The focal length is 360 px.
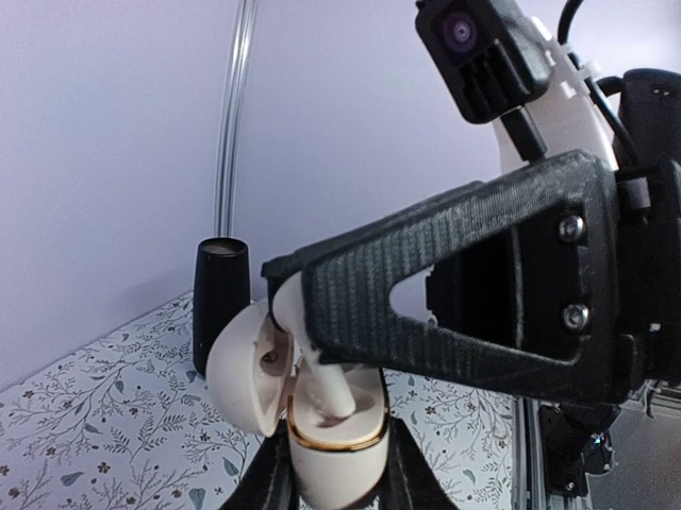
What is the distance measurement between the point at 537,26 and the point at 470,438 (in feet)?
1.753

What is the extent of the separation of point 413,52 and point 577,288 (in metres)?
0.628

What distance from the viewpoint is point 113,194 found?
1.724 feet

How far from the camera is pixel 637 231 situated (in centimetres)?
7.3

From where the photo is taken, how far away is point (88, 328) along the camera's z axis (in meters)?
0.525

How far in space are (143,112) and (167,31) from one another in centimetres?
15.5

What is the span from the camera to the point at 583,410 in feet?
1.274

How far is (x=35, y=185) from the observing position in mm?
385

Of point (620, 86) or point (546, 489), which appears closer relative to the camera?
point (620, 86)

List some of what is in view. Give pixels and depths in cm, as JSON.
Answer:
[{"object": "black cylinder", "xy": [218, 292], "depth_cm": 47.6}, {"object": "cream charging case", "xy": [331, 452], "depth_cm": 6.1}]

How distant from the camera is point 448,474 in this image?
0.404 meters

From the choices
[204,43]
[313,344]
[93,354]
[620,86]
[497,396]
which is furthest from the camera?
[204,43]

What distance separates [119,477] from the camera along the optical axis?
1.038 ft

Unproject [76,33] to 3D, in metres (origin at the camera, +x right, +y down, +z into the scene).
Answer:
(-0.374, -0.311, 0.362)

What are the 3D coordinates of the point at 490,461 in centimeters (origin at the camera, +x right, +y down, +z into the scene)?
(21.7, 30.1, 42.5)

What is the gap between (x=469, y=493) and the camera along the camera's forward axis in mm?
372

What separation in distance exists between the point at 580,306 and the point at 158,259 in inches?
28.32

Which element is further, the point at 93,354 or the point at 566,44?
the point at 93,354
